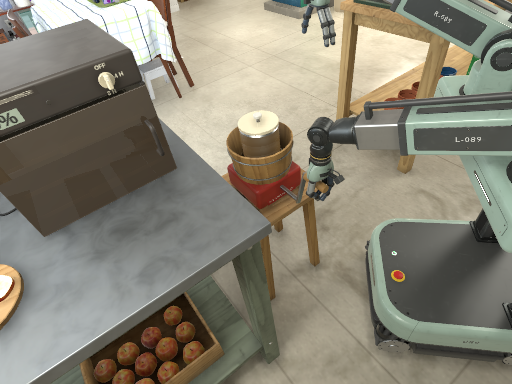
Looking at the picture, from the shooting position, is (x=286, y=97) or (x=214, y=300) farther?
(x=286, y=97)

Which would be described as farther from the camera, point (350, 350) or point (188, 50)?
point (188, 50)

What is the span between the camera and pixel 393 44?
125.34 inches

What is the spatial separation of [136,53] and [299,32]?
2055mm

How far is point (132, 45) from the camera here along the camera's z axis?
2398 millimetres

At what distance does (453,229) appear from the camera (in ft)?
4.227

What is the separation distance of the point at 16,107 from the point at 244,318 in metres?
1.151

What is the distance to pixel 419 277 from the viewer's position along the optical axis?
1.161m

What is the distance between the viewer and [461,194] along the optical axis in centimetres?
174.3

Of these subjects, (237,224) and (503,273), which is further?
(503,273)

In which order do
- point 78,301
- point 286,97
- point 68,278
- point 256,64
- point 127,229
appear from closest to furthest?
1. point 78,301
2. point 68,278
3. point 127,229
4. point 286,97
5. point 256,64

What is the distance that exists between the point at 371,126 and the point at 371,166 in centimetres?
133.9

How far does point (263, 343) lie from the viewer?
1093 mm

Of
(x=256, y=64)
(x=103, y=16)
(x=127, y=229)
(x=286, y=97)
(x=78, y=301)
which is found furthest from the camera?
(x=256, y=64)

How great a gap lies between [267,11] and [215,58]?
1.523 m

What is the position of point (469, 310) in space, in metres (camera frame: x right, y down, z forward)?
(0.710, 0.394, 1.061)

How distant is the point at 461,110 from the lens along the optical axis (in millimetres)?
626

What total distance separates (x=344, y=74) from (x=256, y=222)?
1.531 meters

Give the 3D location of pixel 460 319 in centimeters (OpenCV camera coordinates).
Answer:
(66.9, 41.7, 104.4)

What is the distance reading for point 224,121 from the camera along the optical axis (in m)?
2.536

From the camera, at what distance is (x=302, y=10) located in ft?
13.014

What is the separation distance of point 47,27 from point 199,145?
135.4 centimetres

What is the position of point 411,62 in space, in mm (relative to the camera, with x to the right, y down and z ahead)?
(1401, -1167, 2875)
